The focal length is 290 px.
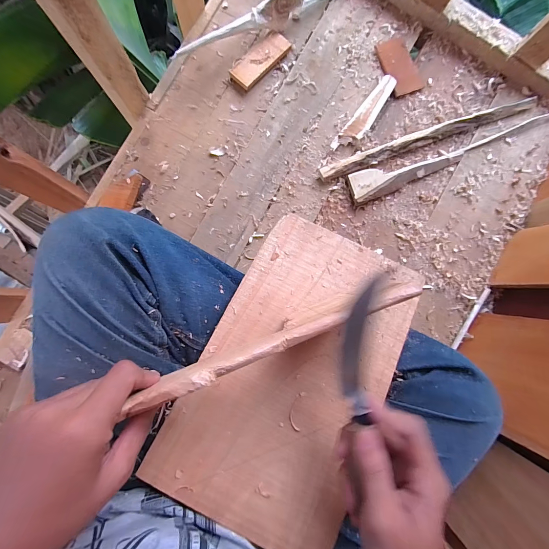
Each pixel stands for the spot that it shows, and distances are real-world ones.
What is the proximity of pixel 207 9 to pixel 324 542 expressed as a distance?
0.793 meters

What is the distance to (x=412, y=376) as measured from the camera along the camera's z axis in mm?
330

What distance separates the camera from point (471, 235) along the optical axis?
53.0cm

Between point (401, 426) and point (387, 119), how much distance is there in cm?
53.4

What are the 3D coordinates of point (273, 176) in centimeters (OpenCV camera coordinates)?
(-0.2, -18.0, 52.5)

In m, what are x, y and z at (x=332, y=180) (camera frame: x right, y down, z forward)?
(0.105, -0.170, 0.518)

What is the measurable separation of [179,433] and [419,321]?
428mm

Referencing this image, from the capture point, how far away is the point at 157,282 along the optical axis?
28.9 centimetres

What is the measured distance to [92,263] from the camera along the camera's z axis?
0.270 m

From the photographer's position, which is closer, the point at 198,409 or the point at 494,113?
the point at 198,409

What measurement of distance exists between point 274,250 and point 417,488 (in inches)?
9.94

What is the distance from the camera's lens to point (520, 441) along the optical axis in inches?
13.32

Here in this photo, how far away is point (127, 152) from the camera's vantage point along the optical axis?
50.6 centimetres

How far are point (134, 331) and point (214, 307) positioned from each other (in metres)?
0.088

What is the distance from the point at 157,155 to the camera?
509 mm

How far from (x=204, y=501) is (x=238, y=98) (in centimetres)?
59.3

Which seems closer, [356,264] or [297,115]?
[356,264]

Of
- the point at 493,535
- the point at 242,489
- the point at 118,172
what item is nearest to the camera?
the point at 242,489

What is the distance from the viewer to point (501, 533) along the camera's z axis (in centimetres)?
31.7

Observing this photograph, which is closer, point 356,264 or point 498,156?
point 356,264

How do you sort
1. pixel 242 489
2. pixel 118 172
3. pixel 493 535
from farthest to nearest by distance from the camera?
pixel 118 172 → pixel 493 535 → pixel 242 489

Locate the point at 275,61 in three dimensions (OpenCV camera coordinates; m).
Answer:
(0.001, -0.384, 0.519)

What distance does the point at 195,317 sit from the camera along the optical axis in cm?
31.5
